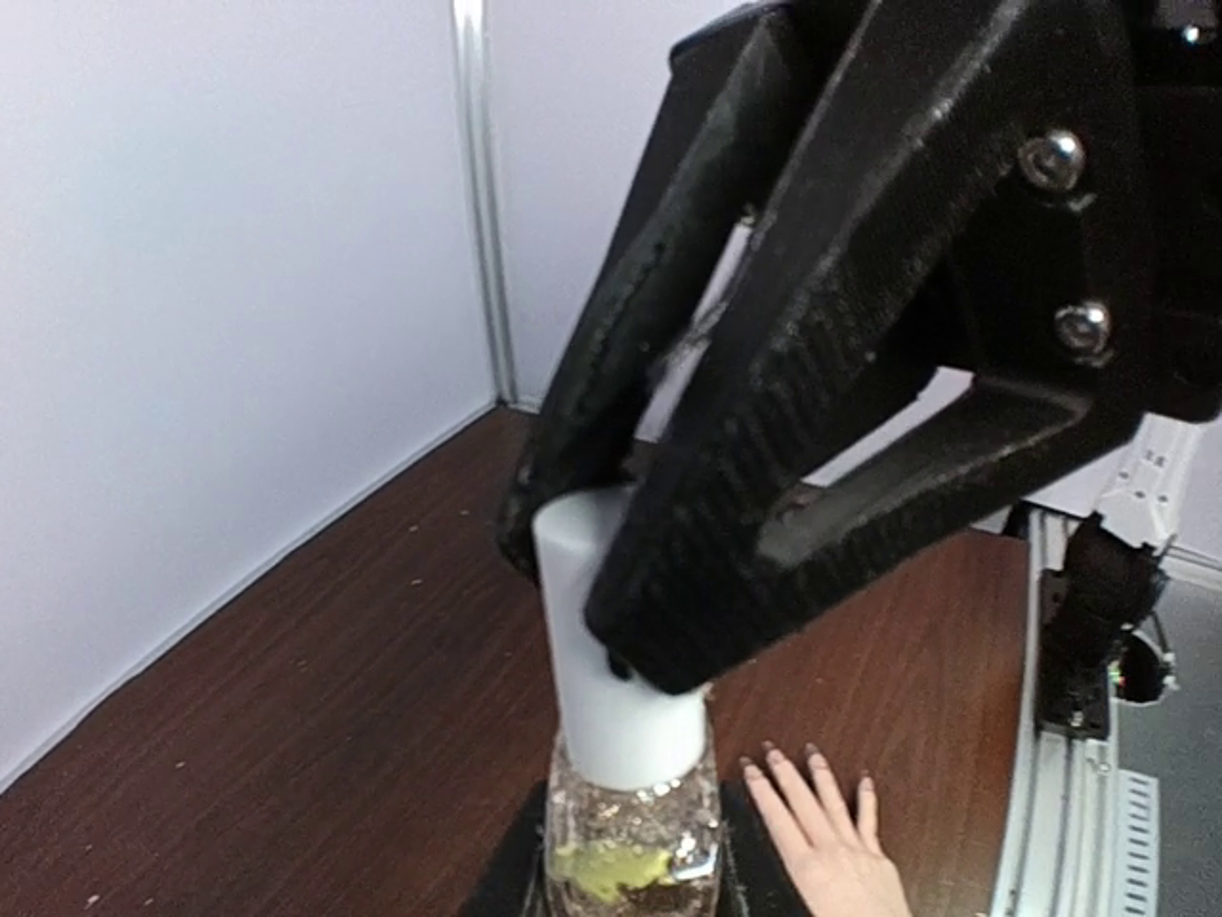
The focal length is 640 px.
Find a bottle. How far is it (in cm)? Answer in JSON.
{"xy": [634, 801], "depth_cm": 6.5}
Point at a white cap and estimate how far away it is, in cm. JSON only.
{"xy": [634, 736], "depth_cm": 6.4}
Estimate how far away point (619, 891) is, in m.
0.062
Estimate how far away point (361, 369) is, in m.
0.697
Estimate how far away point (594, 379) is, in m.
0.065
